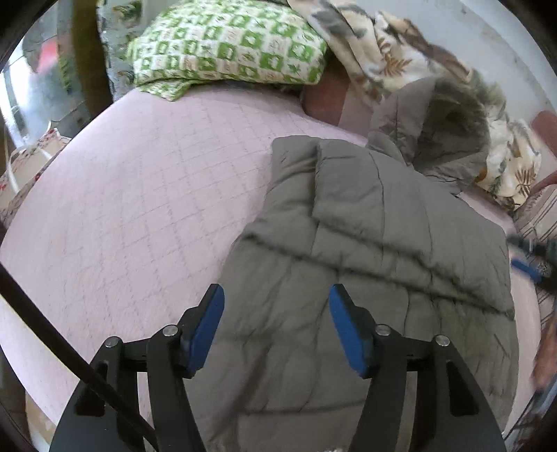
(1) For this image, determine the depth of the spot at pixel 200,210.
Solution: 254 millimeters from the camera.
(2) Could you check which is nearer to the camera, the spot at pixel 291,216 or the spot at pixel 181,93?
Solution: Pretty sure it's the spot at pixel 291,216.
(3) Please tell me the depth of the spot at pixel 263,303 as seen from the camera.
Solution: It's roughly 172 millimeters from the lens.
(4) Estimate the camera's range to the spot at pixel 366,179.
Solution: Around 205 millimeters.
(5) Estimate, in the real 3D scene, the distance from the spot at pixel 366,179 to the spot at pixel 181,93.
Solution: Approximately 464 millimeters.
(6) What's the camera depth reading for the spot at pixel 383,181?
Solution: 211 millimeters or so.
